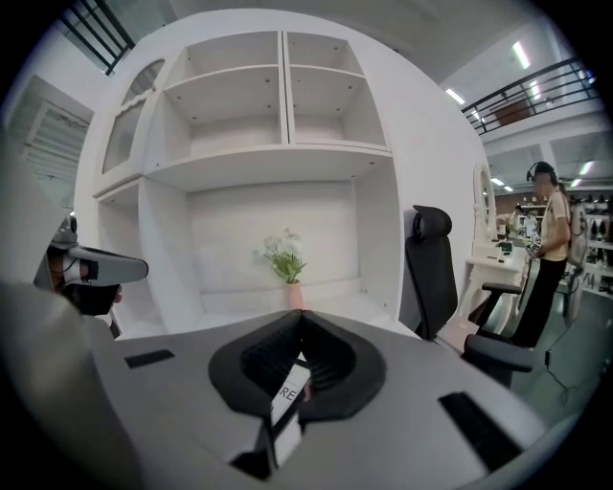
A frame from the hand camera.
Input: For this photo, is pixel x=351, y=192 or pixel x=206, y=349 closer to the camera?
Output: Pixel x=206, y=349
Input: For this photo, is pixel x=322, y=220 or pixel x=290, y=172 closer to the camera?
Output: Pixel x=290, y=172
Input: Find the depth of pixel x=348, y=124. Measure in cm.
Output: 49.7 cm
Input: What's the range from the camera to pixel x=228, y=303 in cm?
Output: 53.2 cm
